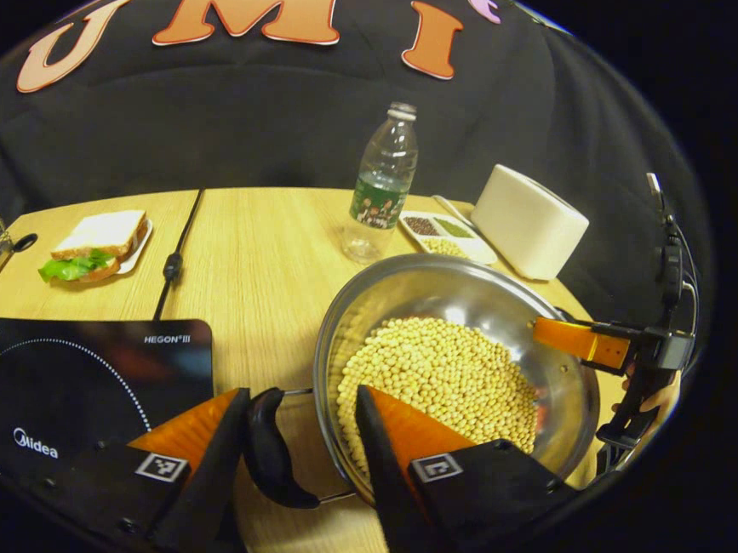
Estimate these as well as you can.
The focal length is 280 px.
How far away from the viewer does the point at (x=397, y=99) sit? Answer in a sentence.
The point at (x=397, y=99) appears at a camera distance of 46.1 centimeters.
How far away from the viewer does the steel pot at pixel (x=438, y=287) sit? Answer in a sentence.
The steel pot at pixel (x=438, y=287) appears at a camera distance of 24.8 centimeters.
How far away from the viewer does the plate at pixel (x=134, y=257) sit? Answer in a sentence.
The plate at pixel (x=134, y=257) appears at a camera distance of 22.0 centimeters.
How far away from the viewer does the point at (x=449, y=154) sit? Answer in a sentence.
The point at (x=449, y=154) appears at a camera distance of 60.8 centimeters.
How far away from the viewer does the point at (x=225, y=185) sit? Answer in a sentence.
The point at (x=225, y=185) appears at a camera distance of 47.0 centimeters.
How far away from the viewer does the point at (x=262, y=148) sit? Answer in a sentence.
The point at (x=262, y=148) appears at a camera distance of 44.6 centimeters.
